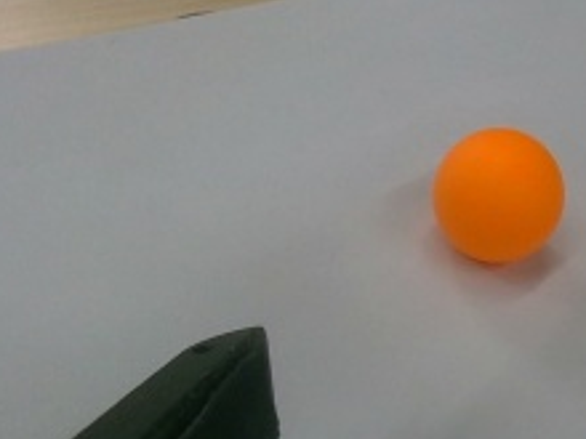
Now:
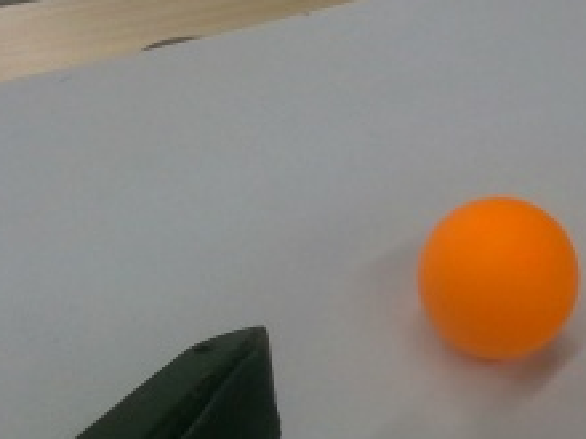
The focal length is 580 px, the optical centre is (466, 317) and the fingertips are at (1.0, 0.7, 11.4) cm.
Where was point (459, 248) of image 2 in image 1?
[466, 172]
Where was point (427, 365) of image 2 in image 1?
[439, 273]
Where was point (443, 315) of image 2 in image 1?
[453, 226]
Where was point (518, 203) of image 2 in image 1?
[514, 133]
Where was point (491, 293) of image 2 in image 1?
[494, 203]
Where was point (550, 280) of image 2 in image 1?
[541, 196]
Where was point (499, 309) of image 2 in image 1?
[501, 216]
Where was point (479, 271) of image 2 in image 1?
[484, 185]
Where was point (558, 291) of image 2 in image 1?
[548, 205]
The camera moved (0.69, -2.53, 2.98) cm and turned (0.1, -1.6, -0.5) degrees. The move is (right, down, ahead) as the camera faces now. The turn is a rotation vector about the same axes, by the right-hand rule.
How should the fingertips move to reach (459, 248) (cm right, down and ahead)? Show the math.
Same point in image 1: (466, 172)
Lens distortion: small
Corrected for the turn = (466, 172) rotated by (-0.1, 1.6, 0.5) degrees = (483, 173)
Parallax in y = 173 − 248 = -75 px
Pixels from centre = 173 − 317 = -144 px
Depth = (focal length × move down − pixels from centre × move ahead) ÷ parallax = (580 × (-2.53) − (-144) × 2.98) ÷ (-75) = (-1467.4 − (-429.12)) ÷ (-75) = -1038.28 ÷ (-75) = 13.8 cm
Right of the camera = (x − centre x) × depth ÷ focal length = (459 − 466) × 13.8 ÷ 580 = -0.2 cm
Down from the camera = (y − centre y) × depth ÷ focal length = (248 − 317) × 13.8 ÷ 580 = -1.6 cm
Offset = (right, down, depth) − fingertips = (-0.2, -1.6, 13.8) − (1.0, 0.7, 11.4) = (-1.2, -2.3, 2.4) cm
Between the fingers? no
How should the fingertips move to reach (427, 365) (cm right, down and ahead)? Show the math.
Same point in image 1: (439, 273)
Lens distortion: small
Corrected for the turn = (439, 273) rotated by (-0.1, 1.6, 0.5) degrees = (456, 274)
Parallax in y = 274 − 365 = -91 px
Pixels from centre = 274 − 317 = -43 px
Depth = (focal length × move down − pixels from centre × move ahead) ÷ parallax = (580 × (-2.53) − (-43) × 2.98) ÷ (-91) = (-1467.4 − (-128.14)) ÷ (-91) = -1339.26 ÷ (-91) = 14.7 cm
Right of the camera = (x − centre x) × depth ÷ focal length = (427 − 466) × 14.7 ÷ 580 = -1.0 cm
Down from the camera = (y − centre y) × depth ÷ focal length = (365 − 317) × 14.7 ÷ 580 = 1.2 cm
Offset = (right, down, depth) − fingertips = (-1.0, 1.2, 14.7) − (1.0, 0.7, 11.4) = (-2.0, 0.5, 3.3) cm
Between the fingers? no
